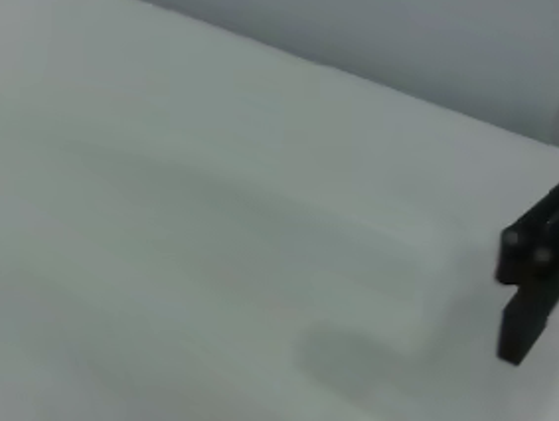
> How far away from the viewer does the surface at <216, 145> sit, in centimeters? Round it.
71 cm
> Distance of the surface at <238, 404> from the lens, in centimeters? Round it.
49 cm
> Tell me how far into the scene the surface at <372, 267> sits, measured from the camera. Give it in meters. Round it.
0.64 m
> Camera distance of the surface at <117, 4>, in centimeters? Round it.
88 cm
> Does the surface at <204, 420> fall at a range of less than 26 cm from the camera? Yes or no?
no
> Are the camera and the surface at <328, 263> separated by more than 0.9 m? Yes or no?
no
